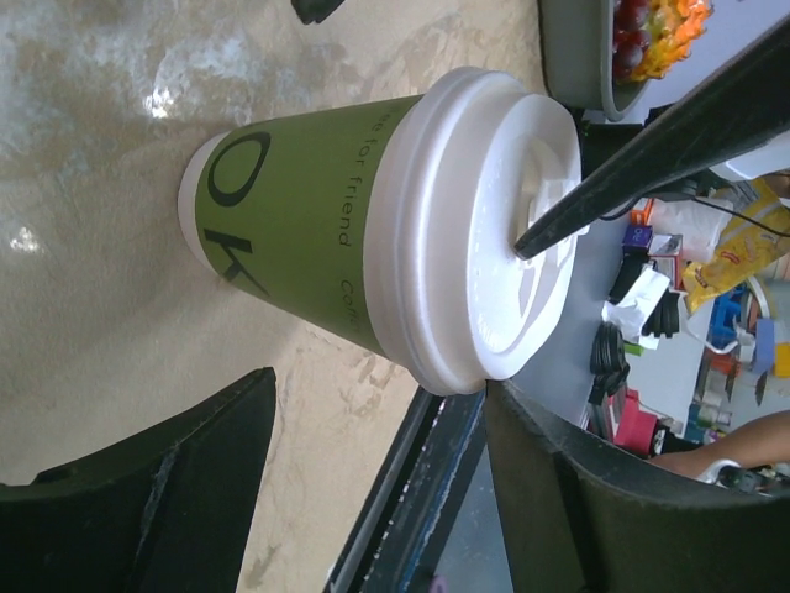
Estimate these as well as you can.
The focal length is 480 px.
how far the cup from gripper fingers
5.7 centimetres
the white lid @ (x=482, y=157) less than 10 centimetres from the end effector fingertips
Yes
